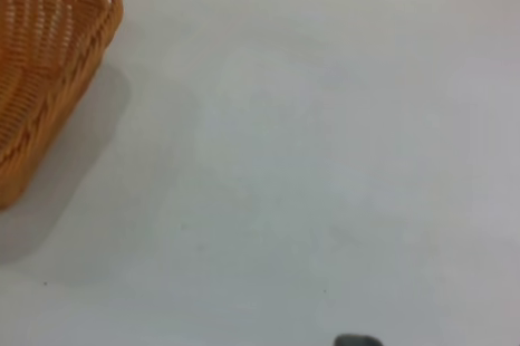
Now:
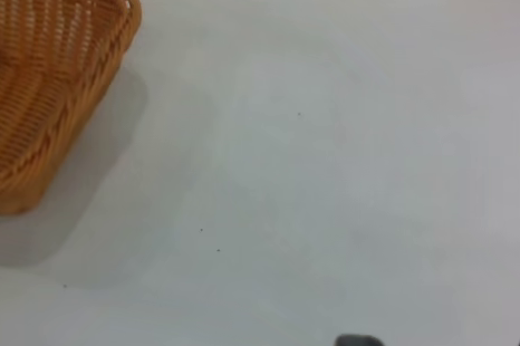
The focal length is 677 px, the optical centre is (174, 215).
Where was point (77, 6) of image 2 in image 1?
[58, 0]
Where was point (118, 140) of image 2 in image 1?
[100, 136]
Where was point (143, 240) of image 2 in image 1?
[124, 237]
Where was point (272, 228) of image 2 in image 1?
[254, 225]
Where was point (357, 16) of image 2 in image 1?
[339, 13]
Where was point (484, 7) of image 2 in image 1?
[465, 5]
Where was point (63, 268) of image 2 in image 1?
[43, 265]
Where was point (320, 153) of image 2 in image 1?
[302, 150]
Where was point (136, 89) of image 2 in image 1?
[118, 85]
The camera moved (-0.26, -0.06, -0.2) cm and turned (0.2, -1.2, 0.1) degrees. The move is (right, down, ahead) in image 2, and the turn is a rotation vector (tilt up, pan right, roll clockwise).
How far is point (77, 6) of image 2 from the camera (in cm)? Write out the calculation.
Match in image 1: (58, 0)
Lens distortion: small
With the camera's turn undone = (58, 0) rotated by (-0.2, 1.2, -0.1) degrees = (72, 4)
Shift in x = 72 - 77 = -5 px, too small to triangulate
Depth by eye ≈ 49.3 cm
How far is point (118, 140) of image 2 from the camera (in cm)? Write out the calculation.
Match in image 1: (100, 136)
Lens distortion: small
With the camera's turn undone = (100, 136) rotated by (-0.2, 1.2, -0.1) degrees = (114, 139)
Shift in x = 114 - 118 = -4 px, too small to triangulate
Depth by eye ≈ 51.8 cm
